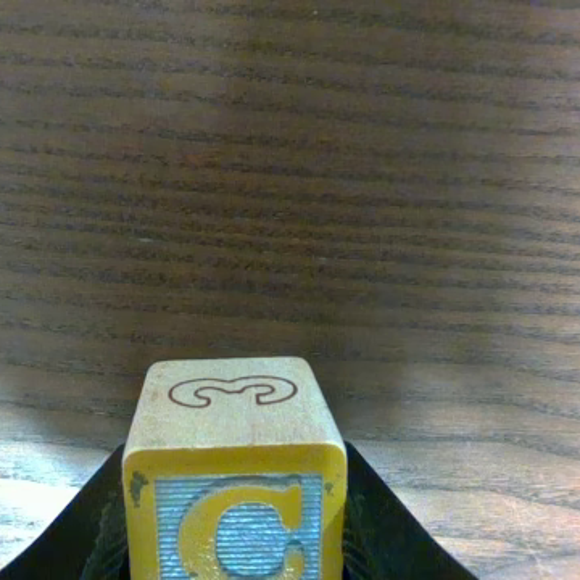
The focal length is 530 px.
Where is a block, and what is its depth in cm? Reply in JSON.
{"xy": [232, 450], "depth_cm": 6.9}
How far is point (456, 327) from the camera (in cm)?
9.6
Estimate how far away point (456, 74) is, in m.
0.085
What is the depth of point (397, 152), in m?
0.088
